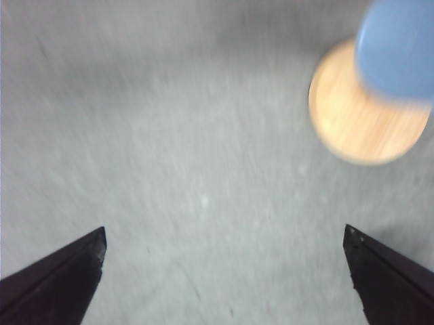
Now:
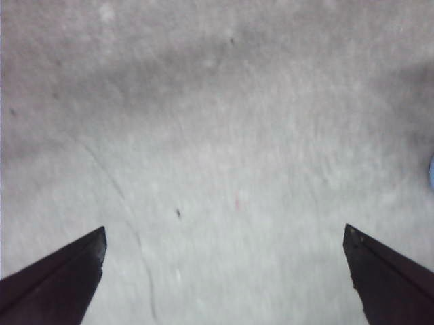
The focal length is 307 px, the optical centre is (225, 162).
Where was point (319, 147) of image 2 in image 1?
[320, 277]
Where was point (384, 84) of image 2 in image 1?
hidden
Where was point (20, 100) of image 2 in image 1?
[154, 245]
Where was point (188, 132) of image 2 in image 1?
[242, 265]
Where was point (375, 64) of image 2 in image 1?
hidden
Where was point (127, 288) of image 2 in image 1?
out of view
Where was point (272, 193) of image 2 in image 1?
[291, 305]
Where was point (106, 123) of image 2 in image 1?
[197, 258]
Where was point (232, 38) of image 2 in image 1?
[269, 214]
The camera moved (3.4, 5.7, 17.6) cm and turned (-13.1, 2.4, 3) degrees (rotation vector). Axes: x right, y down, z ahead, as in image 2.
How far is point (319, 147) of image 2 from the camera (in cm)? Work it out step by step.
Match in image 1: (320, 277)
Lens distortion: small
With the camera's turn undone = (320, 277) rotated by (13.1, -2.4, -3) degrees = (305, 197)
Shift in y = 197 - 147 = 50 px
Pixels from centre = 197 - 162 = 35 px
Depth = (focal length · move down - pixels from centre · move ahead) / shift = (307 · 5.7 - 35 · 17.6) / 50 = (1749.9 - 616) / 50 = 1133.9 / 50 = 22.7 cm
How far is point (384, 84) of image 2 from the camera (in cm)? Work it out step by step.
Match in image 1: hidden, so can't triangulate
Depth ≈ 22.9 cm
